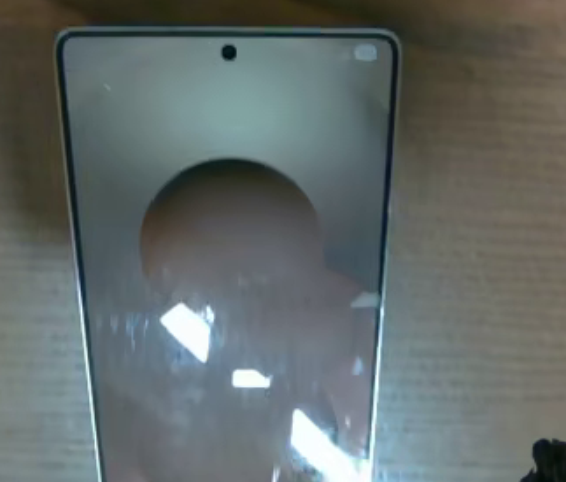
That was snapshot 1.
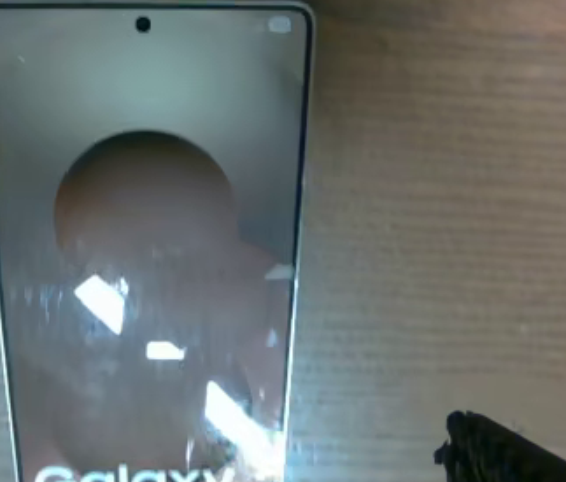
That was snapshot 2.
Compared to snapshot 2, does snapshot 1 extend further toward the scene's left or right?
left

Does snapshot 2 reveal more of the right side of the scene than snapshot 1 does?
yes

